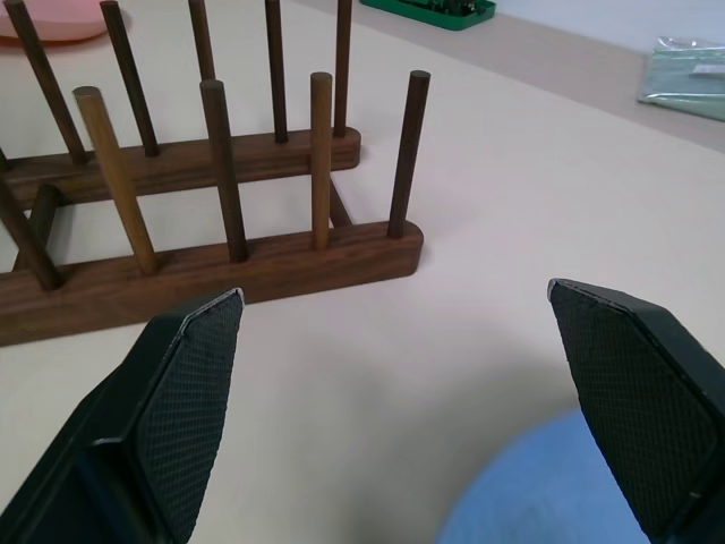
Of the spot at pixel (291, 491) and the spot at pixel (305, 253), the camera is farther from the spot at pixel (305, 253).
The actual distance between the spot at pixel (252, 257) and the spot at pixel (348, 495) is close to 0.107 m.
Relative to the camera, the spot at pixel (469, 396) sits at a depth of 0.175 m.
Compared with the spot at pixel (144, 501), the spot at pixel (252, 257) is farther from the lens by 0.143 m.
The spot at pixel (348, 495) appears at a camera distance of 0.147 m.
The range from the camera to the spot at pixel (36, 357) is 0.181 m.
The distance of the spot at pixel (305, 253) from the spot at pixel (144, 501) is about 0.152 m.
